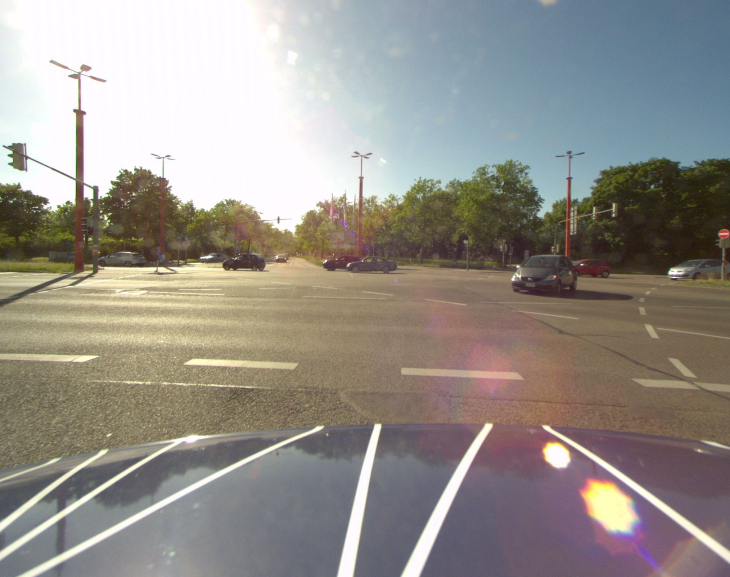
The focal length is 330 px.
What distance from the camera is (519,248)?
179 feet

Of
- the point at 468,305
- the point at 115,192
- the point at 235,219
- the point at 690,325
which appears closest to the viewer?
the point at 690,325

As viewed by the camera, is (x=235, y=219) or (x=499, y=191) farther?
(x=235, y=219)

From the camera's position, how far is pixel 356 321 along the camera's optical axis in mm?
8269

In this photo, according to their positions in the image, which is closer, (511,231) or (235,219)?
(511,231)

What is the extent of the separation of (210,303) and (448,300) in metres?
8.23

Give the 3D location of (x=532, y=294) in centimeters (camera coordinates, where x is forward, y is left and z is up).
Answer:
(1415, -740, -26)

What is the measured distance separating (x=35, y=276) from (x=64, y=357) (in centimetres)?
1828

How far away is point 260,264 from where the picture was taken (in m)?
28.6

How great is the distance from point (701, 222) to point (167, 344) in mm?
50517

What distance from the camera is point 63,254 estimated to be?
43.1 m

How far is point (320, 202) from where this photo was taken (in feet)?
159

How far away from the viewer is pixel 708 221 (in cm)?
3405

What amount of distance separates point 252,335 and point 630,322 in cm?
952

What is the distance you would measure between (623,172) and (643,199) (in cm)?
839

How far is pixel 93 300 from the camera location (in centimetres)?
1116

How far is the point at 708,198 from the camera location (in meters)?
33.1

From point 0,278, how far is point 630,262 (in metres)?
55.4

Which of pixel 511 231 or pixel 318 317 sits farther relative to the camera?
pixel 511 231

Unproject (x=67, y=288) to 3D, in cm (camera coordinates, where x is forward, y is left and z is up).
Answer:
(1379, 1196, 7)

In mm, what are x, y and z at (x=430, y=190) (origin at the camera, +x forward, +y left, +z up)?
(51410, -10659, 15824)

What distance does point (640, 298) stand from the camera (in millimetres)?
13533

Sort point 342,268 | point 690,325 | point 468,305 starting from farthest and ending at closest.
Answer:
point 342,268
point 468,305
point 690,325
